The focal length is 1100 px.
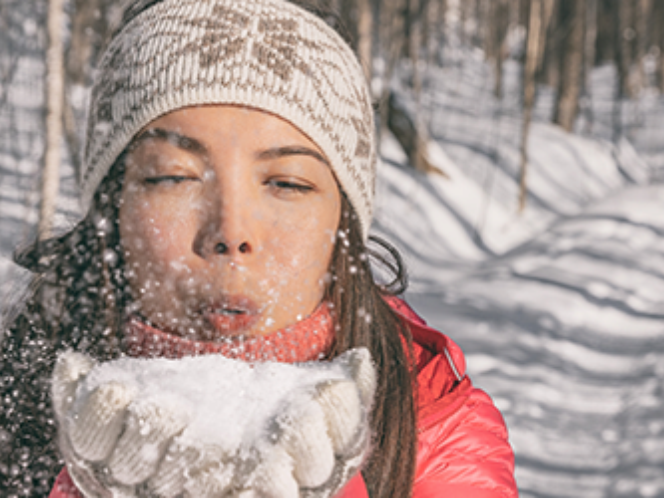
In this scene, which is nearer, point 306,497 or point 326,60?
point 306,497

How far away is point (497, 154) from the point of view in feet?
40.5

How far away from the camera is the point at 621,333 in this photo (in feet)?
23.0

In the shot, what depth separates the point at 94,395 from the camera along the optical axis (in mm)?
768

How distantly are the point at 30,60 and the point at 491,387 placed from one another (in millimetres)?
3486

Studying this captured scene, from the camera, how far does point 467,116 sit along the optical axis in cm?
1563

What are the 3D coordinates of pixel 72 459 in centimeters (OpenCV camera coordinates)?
(-19, 15, 79)

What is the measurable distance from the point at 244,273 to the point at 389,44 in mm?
9529

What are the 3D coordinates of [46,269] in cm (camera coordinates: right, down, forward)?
(-29, 2, 109)

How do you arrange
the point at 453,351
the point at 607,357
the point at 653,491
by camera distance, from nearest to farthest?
the point at 453,351 → the point at 653,491 → the point at 607,357

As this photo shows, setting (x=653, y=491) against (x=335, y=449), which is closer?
(x=335, y=449)

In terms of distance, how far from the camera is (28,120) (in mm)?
6230

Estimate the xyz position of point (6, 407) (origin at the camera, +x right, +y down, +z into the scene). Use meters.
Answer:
(-0.30, 0.15, 1.01)

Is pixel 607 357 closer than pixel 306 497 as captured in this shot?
No

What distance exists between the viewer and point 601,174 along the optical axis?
1386 cm

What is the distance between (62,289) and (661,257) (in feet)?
29.5

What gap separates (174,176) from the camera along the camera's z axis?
0.91 m

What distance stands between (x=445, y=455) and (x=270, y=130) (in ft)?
1.19

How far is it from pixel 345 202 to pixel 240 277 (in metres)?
0.24

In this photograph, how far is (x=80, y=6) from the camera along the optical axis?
7.11 metres

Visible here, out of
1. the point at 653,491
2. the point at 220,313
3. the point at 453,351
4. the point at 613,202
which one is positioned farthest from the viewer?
the point at 613,202

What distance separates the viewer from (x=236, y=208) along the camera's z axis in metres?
0.87

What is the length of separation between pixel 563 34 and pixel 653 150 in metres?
2.60
